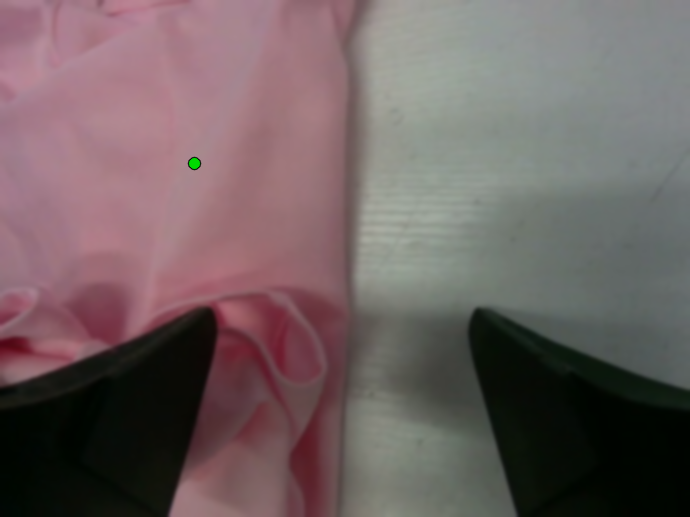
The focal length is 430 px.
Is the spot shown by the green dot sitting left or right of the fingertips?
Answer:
left
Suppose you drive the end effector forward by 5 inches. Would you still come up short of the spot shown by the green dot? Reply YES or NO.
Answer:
NO.
